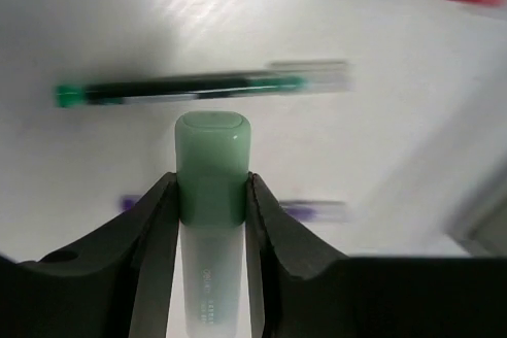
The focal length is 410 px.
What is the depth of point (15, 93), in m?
0.166
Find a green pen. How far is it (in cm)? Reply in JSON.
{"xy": [317, 75], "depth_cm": 20.3}
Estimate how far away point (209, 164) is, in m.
0.126
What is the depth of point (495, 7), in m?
0.214
